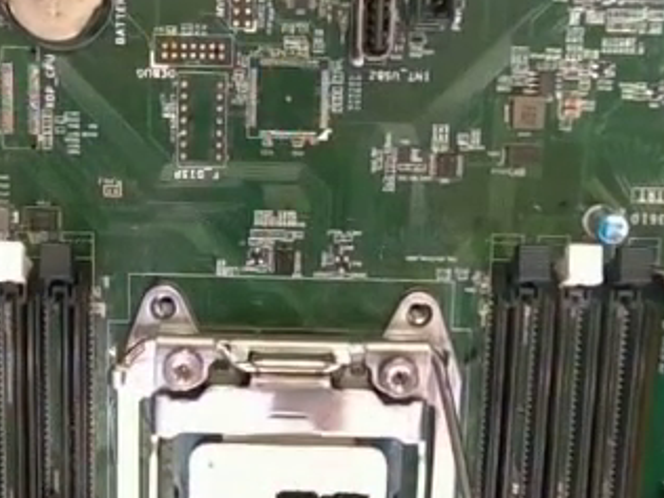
How far away does the spot at pixel 51,139 sit from the point where this was shot? Tell me briefly.
=> Looks like 174 millimeters.
Please estimate how far the spot at pixel 219,490 lies from the spot at pixel 583,385. Tell me briefly.
=> approx 82 millimeters
Say the depth of the spot at pixel 259,368. Tell me briefly.
=> I'd estimate 179 millimeters.
At what distance from the camera does the spot at pixel 583,385 appear? Tell me briefly.
=> I'd estimate 188 millimeters.
How far away does the spot at pixel 219,490 sit from the point where this was shot? Tell me briefly.
=> Maybe 181 millimeters.
Can you tell how far the spot at pixel 400,1 is from the camera? Tell me briefly.
=> Roughly 174 millimeters.
Determine the distance from the spot at pixel 74,480 to the spot at pixel 13,213. Tell me briefly.
=> roughly 61 millimeters
